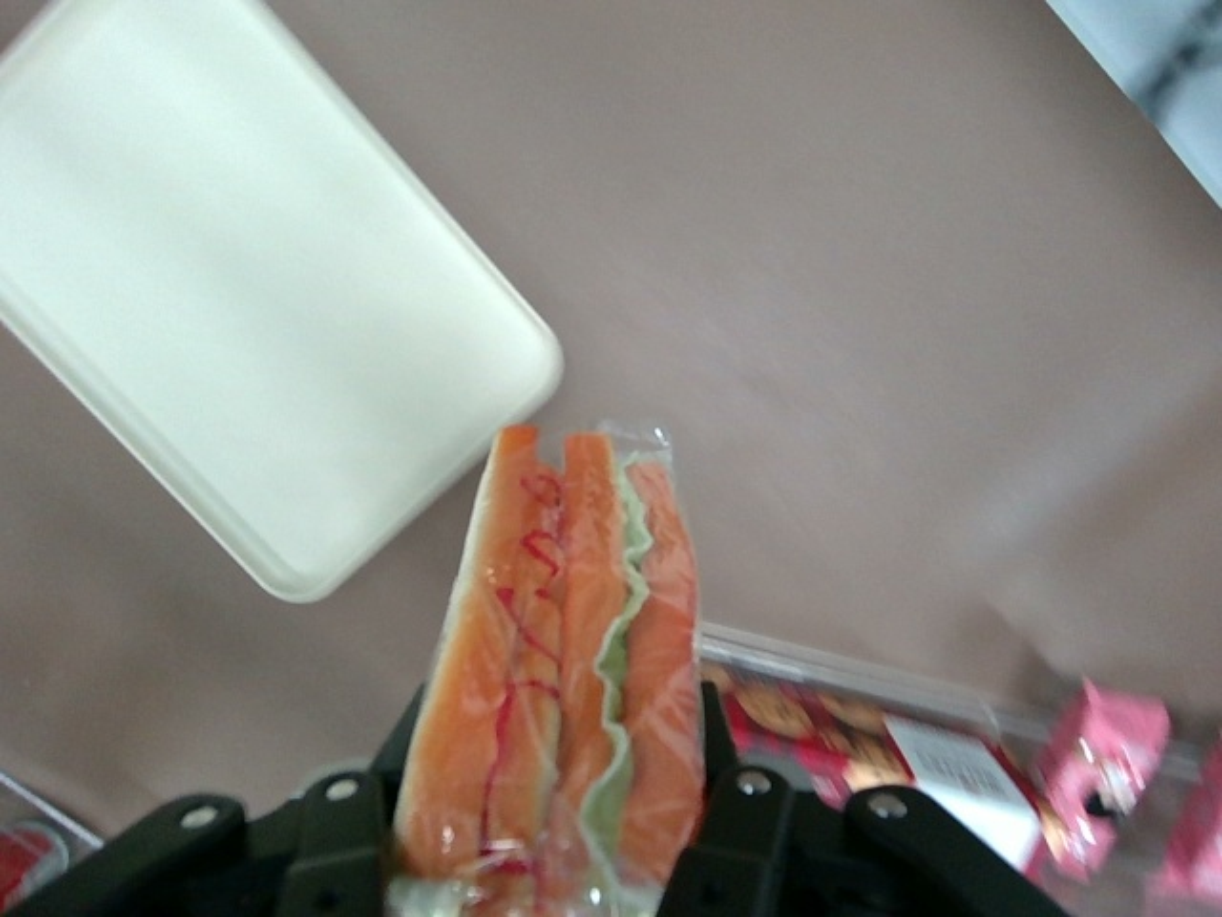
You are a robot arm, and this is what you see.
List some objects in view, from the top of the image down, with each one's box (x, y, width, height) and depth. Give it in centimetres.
- white tray: [0, 0, 561, 602], 48.3 cm
- clear plastic container: [701, 625, 521, 292], 51.5 cm
- red cookie package: [703, 663, 341, 208], 43.3 cm
- pink candy wrapper: [1033, 680, 137, 201], 45.8 cm

